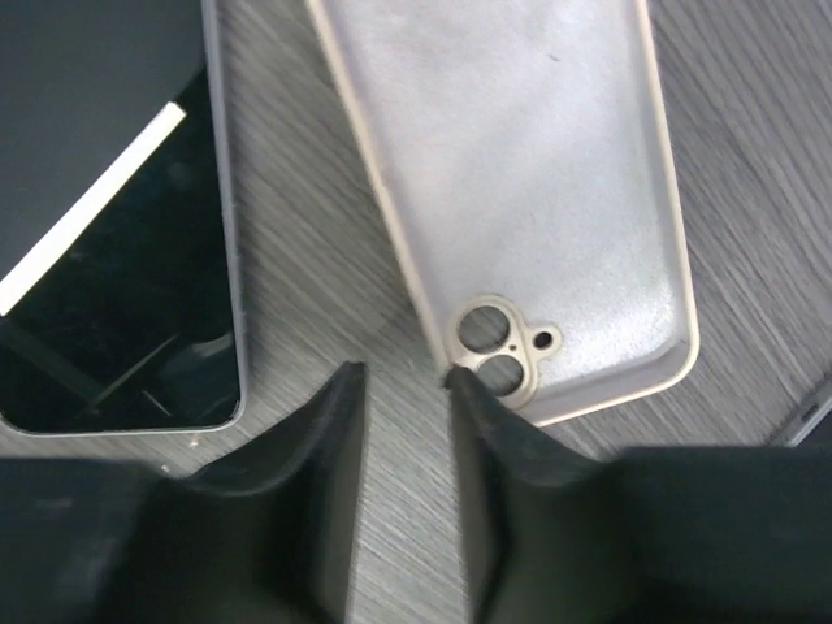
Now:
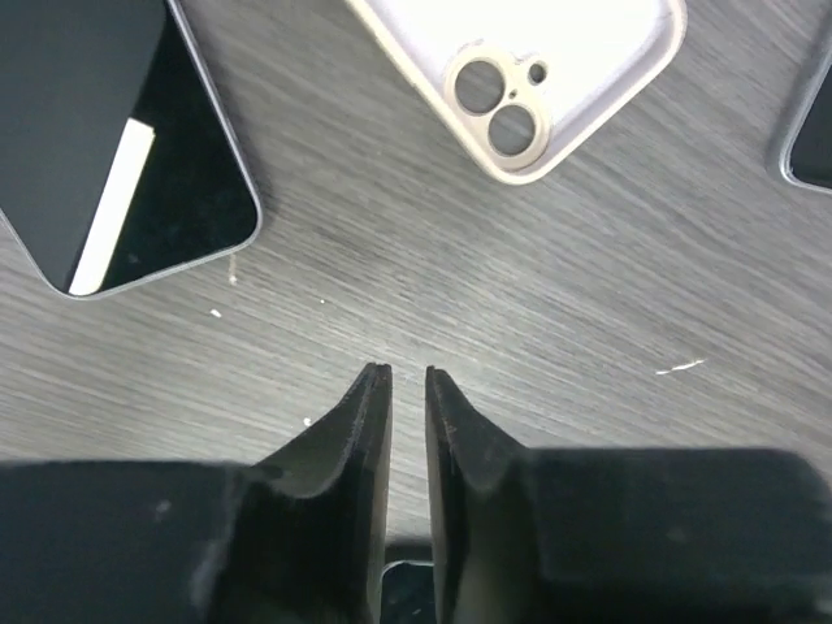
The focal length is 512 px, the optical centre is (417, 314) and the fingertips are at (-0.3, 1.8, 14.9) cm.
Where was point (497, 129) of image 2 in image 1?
[488, 368]
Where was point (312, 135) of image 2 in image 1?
[322, 340]
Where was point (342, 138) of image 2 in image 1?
[351, 351]
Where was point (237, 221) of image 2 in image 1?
[218, 403]
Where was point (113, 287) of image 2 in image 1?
[67, 432]
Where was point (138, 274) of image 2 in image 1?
[98, 428]
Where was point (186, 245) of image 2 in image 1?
[158, 412]
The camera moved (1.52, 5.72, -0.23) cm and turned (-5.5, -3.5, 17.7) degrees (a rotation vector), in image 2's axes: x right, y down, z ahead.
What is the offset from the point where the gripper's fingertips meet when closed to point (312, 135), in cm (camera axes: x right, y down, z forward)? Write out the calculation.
Same point in image 1: (322, 340)
Lens distortion: small
Without the rotation = (322, 340) rotated by (5.5, 3.5, -17.7) degrees = (359, 314)
Disparity in y = 314 - 135 = 179 px
Pixels from centre = 314 - 314 = 0 px
Depth = (focal length * move down - pixels from centre * move ahead) / disparity = (512 * 5.72 - 0 * (-0.23)) / 179 = (2928.64 - 0) / 179 = 2928.64 / 179 = 16.4 cm
Right of the camera = (x - centre x) * depth / focal length = (312 - 417) * 16.4 / 512 = -3.4 cm
Down from the camera = (y - centre y) * depth / focal length = (135 - 314) * 16.4 / 512 = -5.7 cm
Offset = (right, down, depth) - fingertips = (-3.4, -5.7, 16.4) - (-0.3, 1.8, 14.9) = (-3.1, -7.5, 1.5) cm
Between the fingers? no
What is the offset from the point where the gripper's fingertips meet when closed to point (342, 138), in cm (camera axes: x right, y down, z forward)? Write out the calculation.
Same point in image 1: (351, 351)
Lens distortion: small
Without the rotation = (351, 351) rotated by (5.5, 3.5, -17.7) degrees = (389, 316)
Disparity in y = 316 - 138 = 178 px
Pixels from centre = 316 - 314 = 2 px
Depth = (focal length * move down - pixels from centre * move ahead) / disparity = (512 * 5.72 - 2 * (-0.23)) / 178 = (2928.64 - (-0.46)) / 178 = 2929.1 / 178 = 16.5 cm
Right of the camera = (x - centre x) * depth / focal length = (342 - 417) * 16.5 / 512 = -2.4 cm
Down from the camera = (y - centre y) * depth / focal length = (138 - 314) * 16.5 / 512 = -5.7 cm
Offset = (right, down, depth) - fingertips = (-2.4, -5.7, 16.5) - (-0.3, 1.8, 14.9) = (-2.1, -7.5, 1.6) cm
Between the fingers? no
